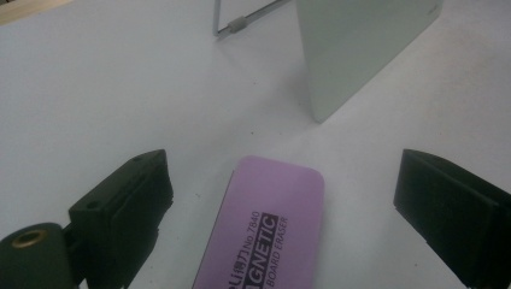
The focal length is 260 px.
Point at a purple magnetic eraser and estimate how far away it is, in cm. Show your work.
Location: (259, 255)
Edge pixels: (215, 221), (318, 235)
Size in pixels = sqrt((318 - 215)^2 + (235 - 221)^2) = 104 px
Physical size ≈ 5.1 cm
Distance from the camera = focal length * physical size / size in pixels = 260 * 5.1 / 104 = 12.8 cm
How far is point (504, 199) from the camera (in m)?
0.06
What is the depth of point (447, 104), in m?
0.21
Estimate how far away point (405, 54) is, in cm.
24.3
